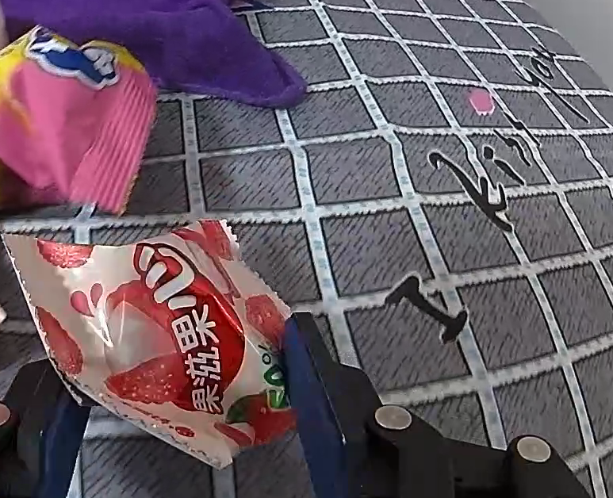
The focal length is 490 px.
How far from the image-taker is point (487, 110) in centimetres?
24.3

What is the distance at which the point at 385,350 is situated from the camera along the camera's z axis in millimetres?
157

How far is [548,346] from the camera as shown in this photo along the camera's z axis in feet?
0.548

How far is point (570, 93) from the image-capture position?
0.909 feet

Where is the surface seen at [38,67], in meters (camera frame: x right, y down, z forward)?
(-0.076, -0.053, 0.119)

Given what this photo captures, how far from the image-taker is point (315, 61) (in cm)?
24.4

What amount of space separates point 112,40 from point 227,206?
9.6 centimetres

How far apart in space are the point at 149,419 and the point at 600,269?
0.196 m

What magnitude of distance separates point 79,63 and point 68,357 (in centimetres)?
9.0

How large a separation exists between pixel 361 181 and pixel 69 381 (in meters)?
0.144

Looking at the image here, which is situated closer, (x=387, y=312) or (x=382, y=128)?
(x=387, y=312)

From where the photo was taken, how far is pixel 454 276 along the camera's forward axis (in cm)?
17.8

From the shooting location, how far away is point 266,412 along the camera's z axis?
107 millimetres

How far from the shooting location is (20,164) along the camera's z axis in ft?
0.435

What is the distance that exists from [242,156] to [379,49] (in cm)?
11.8

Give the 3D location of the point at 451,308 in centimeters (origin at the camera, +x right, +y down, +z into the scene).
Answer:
(5.3, 2.2, 17.1)

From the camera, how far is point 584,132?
0.252 m

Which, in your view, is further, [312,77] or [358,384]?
[312,77]

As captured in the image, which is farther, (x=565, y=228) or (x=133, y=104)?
(x=565, y=228)

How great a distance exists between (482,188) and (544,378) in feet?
0.289

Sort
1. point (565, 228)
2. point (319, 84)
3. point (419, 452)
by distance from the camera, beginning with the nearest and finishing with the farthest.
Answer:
point (419, 452) < point (565, 228) < point (319, 84)

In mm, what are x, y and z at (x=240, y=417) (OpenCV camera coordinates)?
(-13, 37, 103)

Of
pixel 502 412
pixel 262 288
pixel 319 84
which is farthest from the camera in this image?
pixel 319 84
